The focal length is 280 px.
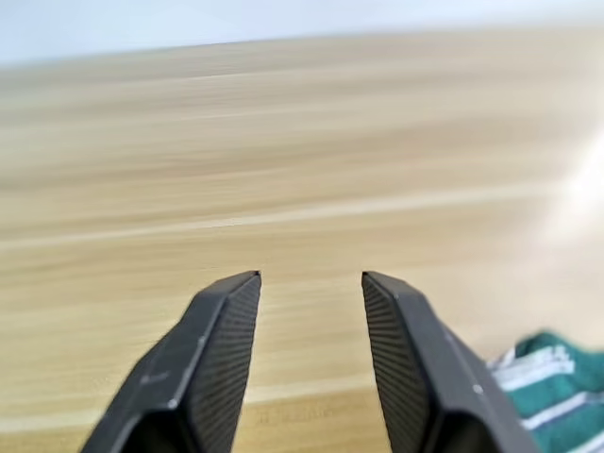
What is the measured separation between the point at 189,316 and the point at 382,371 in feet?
0.166

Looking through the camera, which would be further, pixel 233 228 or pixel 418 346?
pixel 233 228

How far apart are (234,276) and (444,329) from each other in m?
0.059

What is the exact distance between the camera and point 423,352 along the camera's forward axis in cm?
5.8

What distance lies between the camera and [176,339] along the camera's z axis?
6.1 cm

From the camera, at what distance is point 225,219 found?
0.712ft

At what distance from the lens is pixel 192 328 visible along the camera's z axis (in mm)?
63

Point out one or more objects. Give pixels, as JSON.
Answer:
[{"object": "T-shirt", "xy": [553, 387]}]

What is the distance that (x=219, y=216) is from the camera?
219 mm

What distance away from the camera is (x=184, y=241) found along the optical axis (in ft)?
0.668

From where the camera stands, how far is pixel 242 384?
0.076 metres

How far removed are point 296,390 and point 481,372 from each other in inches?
3.80

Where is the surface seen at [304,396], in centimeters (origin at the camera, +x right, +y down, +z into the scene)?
(-0.1, 7.0, 13.2)

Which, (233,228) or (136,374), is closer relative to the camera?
(136,374)

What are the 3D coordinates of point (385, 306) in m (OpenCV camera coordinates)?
(0.020, 0.016, 0.074)

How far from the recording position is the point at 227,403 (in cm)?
6.7
